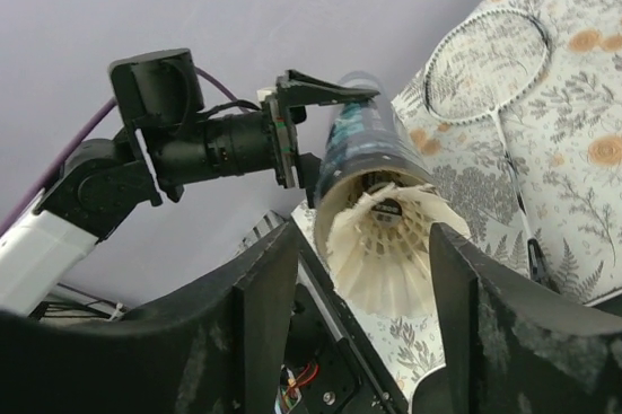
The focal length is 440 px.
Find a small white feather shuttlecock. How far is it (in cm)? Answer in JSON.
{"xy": [377, 244], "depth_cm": 22.5}
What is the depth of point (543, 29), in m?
0.623
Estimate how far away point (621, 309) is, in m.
0.365
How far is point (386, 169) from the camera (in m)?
0.208
